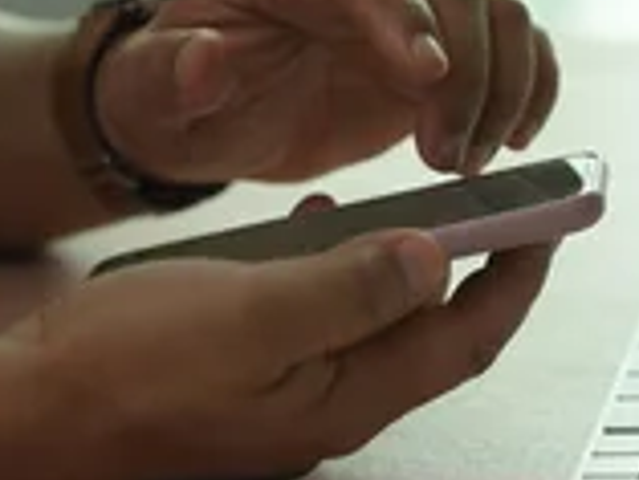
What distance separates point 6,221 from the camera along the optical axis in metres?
1.18

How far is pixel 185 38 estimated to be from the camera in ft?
3.56

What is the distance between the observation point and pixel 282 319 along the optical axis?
2.85 ft

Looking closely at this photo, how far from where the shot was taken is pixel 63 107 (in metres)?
1.18

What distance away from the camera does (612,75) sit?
144cm

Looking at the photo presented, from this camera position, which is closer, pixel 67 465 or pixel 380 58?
pixel 67 465

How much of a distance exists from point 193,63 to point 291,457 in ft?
0.61

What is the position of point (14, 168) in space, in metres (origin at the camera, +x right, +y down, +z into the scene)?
(-0.11, -0.03, 1.17)

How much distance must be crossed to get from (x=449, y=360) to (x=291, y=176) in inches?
10.3

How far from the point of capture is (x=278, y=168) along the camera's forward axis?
1.15 meters

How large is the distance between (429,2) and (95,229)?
0.65ft

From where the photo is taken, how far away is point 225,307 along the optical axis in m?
0.87

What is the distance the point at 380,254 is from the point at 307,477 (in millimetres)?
92

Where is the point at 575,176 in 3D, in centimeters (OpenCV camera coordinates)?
(8, -2, 95)

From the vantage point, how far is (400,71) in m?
1.02

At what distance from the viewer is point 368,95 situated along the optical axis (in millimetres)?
1138

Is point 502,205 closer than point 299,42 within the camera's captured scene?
Yes

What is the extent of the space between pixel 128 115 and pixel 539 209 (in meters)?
0.26

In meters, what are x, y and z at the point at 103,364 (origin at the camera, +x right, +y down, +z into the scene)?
(-0.06, 0.03, 0.88)

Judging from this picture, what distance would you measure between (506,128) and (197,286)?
0.22 metres
